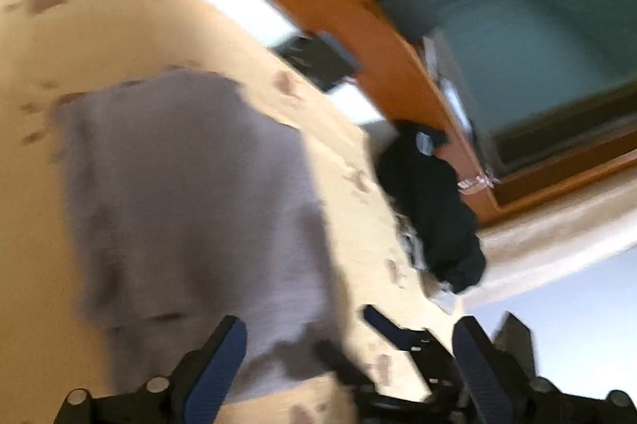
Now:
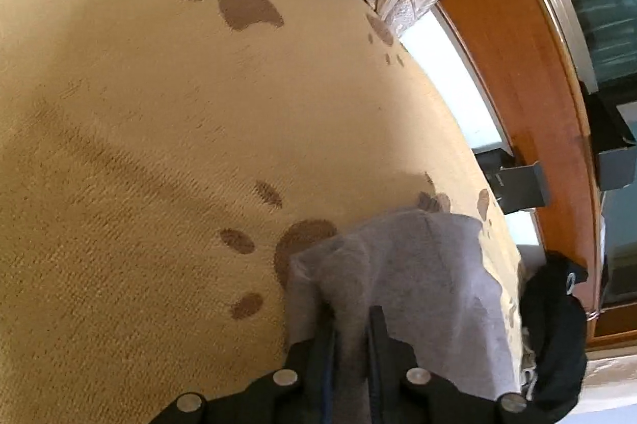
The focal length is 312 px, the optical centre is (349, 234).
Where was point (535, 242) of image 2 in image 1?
[377, 116]
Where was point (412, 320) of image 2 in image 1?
[145, 130]
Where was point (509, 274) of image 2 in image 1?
[344, 143]
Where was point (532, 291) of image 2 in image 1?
[385, 159]
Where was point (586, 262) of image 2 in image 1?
[440, 124]
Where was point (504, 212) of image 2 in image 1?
[322, 91]
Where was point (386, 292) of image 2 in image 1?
[123, 116]
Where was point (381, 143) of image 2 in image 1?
[144, 47]
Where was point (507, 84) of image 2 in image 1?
out of view
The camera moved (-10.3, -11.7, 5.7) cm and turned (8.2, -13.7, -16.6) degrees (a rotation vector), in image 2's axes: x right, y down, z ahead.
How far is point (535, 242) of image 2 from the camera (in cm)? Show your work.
In image 1: (377, 116)
Lens distortion: too large to triangulate
Depth ~ 49.3 cm
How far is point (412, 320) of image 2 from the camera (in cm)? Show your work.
In image 1: (145, 130)
Lens distortion: too large to triangulate
Depth ~ 14.9 cm
